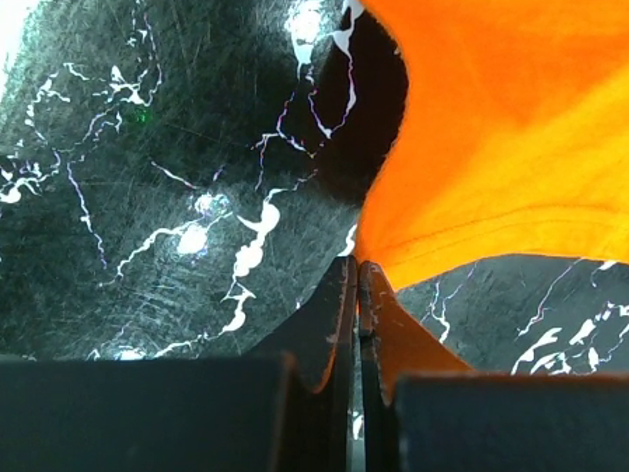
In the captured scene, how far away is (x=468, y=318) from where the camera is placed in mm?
221

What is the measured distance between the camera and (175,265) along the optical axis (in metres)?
0.185

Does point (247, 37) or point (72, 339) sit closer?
point (247, 37)

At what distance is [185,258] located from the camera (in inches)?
7.24

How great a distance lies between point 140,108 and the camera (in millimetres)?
159

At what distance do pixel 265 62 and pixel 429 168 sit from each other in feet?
0.205

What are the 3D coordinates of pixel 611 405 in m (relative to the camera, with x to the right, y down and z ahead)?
(0.018, 0.010, 0.031)

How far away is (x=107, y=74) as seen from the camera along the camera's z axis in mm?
153

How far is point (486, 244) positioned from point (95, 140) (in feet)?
0.444

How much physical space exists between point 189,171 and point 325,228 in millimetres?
49

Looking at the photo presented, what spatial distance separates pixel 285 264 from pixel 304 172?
0.034 m

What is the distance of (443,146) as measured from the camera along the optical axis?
17.5 centimetres

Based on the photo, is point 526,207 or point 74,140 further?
point 526,207

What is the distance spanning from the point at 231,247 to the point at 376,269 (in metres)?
0.063

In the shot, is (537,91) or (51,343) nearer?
(537,91)

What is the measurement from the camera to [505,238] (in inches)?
7.87

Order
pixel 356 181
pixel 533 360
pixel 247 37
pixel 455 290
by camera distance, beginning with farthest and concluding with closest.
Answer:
1. pixel 533 360
2. pixel 455 290
3. pixel 356 181
4. pixel 247 37

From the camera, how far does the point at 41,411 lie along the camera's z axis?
1.34 inches

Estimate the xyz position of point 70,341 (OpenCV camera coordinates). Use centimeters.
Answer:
(-8.1, 3.5, 19.1)

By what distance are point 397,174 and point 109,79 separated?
9.0 cm

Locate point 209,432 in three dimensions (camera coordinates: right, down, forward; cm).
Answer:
(-0.8, 1.5, 4.3)

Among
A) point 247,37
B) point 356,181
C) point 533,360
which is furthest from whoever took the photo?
point 533,360

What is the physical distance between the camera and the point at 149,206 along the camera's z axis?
17.3 centimetres
